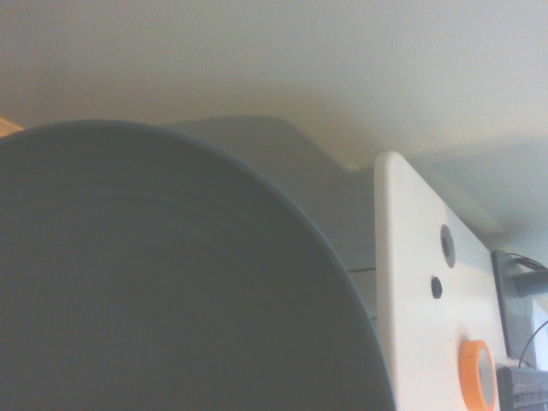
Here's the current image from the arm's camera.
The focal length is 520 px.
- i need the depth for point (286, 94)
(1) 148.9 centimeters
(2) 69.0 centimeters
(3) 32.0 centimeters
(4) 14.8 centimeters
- 2
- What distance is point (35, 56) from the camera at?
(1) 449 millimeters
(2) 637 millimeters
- 2
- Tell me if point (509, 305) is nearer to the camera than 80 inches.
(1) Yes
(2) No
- 1
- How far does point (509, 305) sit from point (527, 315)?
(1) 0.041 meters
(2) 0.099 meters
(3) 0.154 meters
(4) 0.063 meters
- 3
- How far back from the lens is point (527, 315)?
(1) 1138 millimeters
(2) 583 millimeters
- 1
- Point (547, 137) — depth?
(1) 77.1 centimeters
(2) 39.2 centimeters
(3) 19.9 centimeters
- 1
